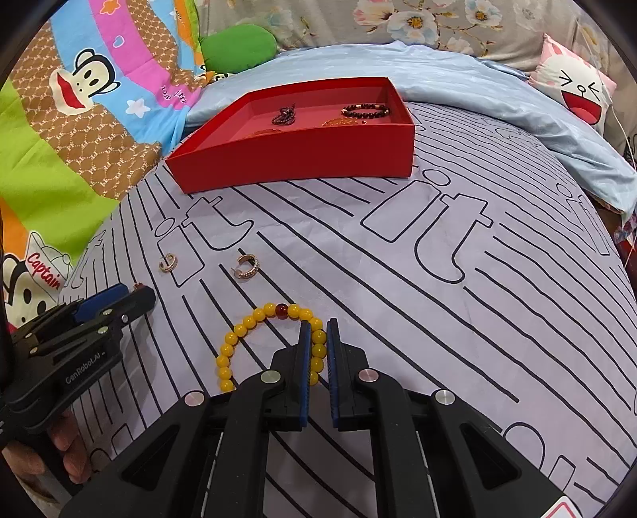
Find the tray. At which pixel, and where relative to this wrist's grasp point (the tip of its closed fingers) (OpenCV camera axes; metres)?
(294, 159), offset (-0.022, -0.129, 0.065)

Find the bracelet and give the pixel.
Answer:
(262,342)

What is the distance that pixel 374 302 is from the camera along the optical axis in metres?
0.135

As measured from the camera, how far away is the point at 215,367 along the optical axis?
0.412ft

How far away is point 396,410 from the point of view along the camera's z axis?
2.35 inches

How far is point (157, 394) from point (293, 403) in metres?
0.112

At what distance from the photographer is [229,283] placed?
16.0cm

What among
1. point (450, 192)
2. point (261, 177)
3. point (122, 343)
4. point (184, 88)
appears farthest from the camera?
point (184, 88)

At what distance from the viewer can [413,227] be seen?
163 mm

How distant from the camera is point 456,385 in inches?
3.91

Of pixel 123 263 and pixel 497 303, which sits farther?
pixel 123 263

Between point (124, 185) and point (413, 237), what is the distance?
45.4 centimetres

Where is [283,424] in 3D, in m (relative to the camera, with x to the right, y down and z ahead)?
(-0.011, 0.048, 0.065)

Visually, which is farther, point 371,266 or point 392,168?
point 392,168

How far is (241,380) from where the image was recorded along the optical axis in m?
0.120

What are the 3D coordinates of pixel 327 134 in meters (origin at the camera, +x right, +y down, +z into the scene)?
(0.006, -0.103, 0.172)

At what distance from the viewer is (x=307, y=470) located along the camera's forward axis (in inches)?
3.44

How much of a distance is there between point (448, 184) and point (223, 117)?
0.308m

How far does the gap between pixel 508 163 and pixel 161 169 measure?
0.483 meters
